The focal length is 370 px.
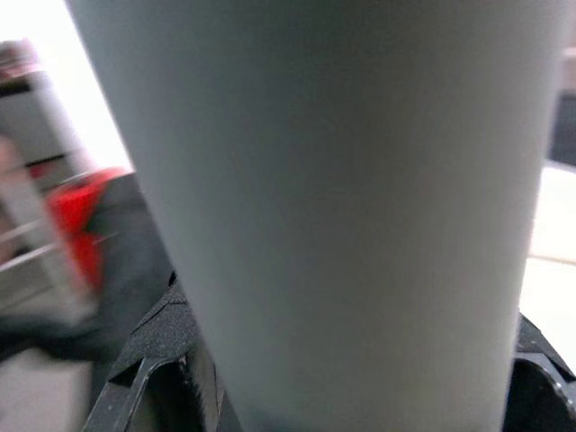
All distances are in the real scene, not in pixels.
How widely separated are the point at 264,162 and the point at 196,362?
0.140ft

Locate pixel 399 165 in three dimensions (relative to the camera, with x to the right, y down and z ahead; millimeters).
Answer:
(12, -5, 39)

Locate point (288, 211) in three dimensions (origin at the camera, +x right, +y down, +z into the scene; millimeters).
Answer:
(0, 0, 42)

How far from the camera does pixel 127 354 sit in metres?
0.06

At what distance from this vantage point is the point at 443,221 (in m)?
0.04

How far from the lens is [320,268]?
0.04 m

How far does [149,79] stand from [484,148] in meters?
0.04

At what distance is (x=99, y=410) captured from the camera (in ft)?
0.18

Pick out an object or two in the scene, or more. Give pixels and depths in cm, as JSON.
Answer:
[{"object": "leg", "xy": [341, 207], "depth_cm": 4.1}]

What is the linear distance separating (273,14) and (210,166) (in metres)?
0.02

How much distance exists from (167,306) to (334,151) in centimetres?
5.1

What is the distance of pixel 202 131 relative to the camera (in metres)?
0.04

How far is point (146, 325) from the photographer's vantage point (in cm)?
6.9

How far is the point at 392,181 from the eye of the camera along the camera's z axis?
0.04 metres

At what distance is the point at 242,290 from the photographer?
0.165 ft
